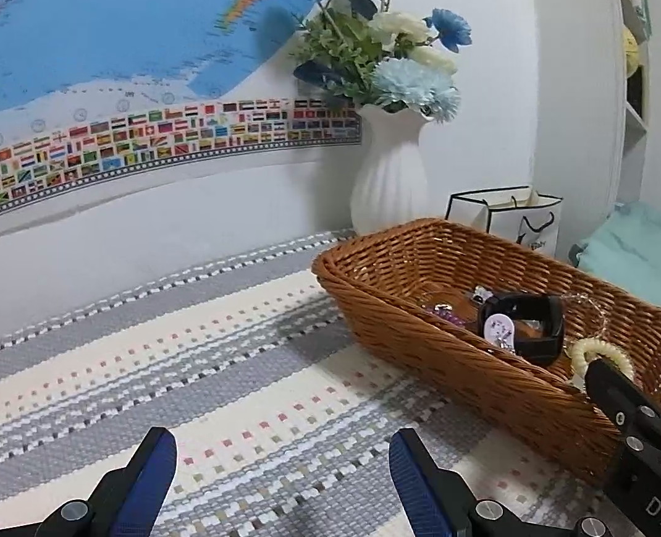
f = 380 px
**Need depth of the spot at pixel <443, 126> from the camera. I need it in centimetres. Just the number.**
57.3

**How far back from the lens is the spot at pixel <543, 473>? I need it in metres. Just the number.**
0.176

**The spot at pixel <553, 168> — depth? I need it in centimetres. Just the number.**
77.2

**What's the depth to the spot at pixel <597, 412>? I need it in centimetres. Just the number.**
13.8

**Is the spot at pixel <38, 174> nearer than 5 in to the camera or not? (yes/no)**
No

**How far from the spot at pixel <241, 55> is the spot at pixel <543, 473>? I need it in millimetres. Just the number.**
440

